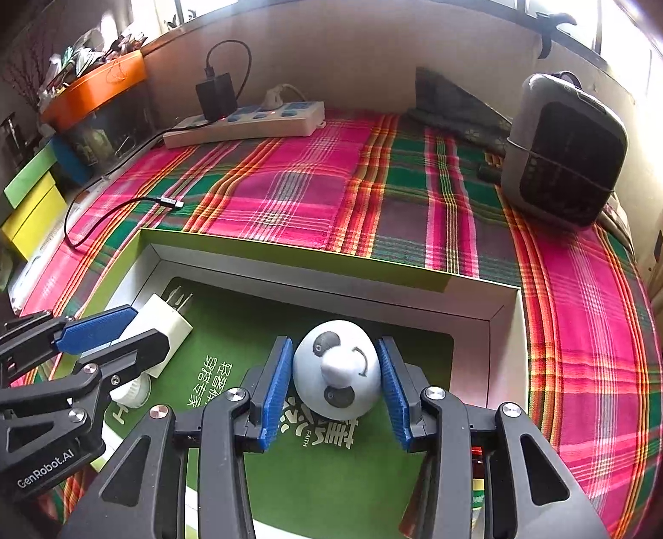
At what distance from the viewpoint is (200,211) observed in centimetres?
21.0

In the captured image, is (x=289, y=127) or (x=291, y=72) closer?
(x=289, y=127)

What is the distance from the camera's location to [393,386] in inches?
3.35

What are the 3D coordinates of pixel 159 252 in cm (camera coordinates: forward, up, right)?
(16.9, 1.4, -13.1)

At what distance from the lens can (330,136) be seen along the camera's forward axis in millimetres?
286

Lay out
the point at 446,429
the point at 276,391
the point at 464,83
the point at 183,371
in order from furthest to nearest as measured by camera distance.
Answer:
1. the point at 464,83
2. the point at 183,371
3. the point at 276,391
4. the point at 446,429

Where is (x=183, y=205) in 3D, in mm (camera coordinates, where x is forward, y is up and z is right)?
(221, 64, -144)

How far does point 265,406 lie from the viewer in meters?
0.07

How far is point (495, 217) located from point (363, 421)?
18.9cm

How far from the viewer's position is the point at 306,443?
3.96 inches

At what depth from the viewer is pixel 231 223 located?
0.645ft

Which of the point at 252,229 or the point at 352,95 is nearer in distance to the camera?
the point at 252,229

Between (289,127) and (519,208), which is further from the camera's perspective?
(289,127)

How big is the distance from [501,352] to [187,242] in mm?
188

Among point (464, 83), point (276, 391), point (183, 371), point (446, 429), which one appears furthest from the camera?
point (464, 83)

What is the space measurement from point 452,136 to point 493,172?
0.303 feet

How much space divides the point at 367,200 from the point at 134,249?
0.18 m

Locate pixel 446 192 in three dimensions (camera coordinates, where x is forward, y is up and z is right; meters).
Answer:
(0.209, 0.069, 0.101)

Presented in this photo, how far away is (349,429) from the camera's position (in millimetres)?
104

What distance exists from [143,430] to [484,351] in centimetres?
15.1

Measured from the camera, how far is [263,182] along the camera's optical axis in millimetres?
224

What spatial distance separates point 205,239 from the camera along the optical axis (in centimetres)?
14.0

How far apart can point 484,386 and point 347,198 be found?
161 mm
